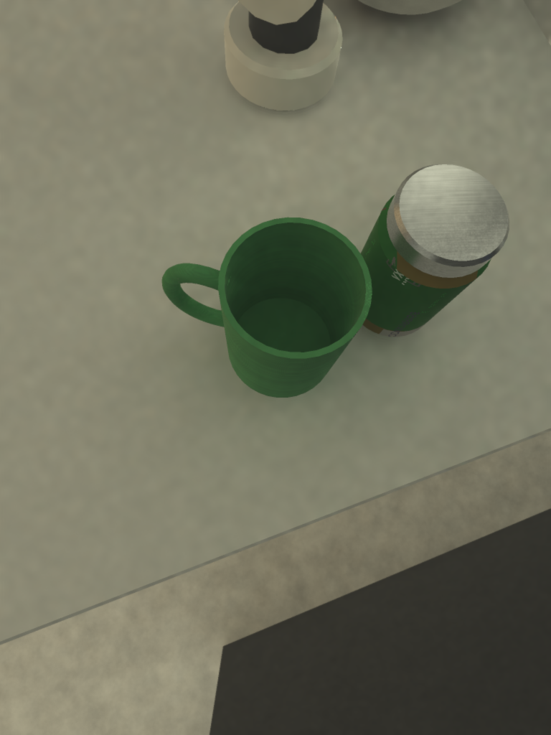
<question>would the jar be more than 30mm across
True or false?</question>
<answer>true</answer>
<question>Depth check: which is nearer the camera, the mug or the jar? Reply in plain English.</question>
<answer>Between the jar and the mug, the nearer to the camera turns out to be the jar.</answer>
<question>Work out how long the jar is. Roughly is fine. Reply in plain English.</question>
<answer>From one end to the other, the jar is roughly 108mm.</answer>
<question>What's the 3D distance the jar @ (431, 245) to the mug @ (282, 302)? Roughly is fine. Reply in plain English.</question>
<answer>Measured in 3D, the distance from the jar @ (431, 245) to the mug @ (282, 302) is 116mm.</answer>
